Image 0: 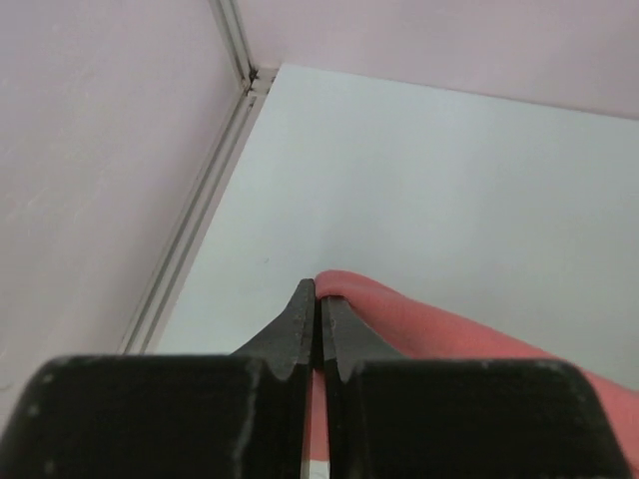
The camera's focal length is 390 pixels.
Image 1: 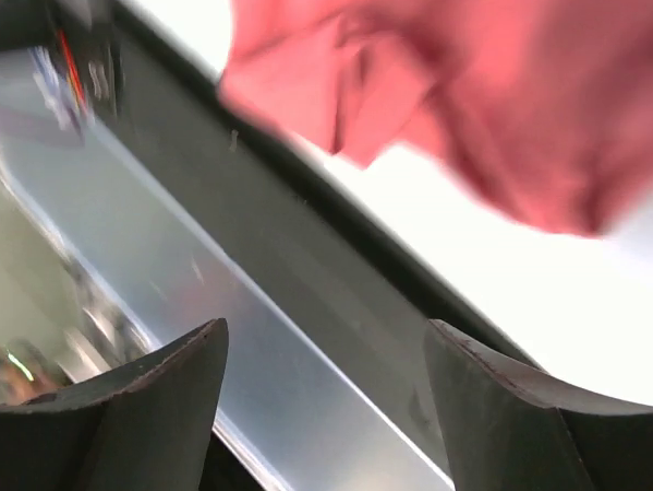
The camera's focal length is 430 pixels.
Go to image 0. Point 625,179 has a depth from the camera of 552 mm.
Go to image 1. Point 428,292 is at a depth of 280 mm.
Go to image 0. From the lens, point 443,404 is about 31 mm away.
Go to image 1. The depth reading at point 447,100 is 192 mm.
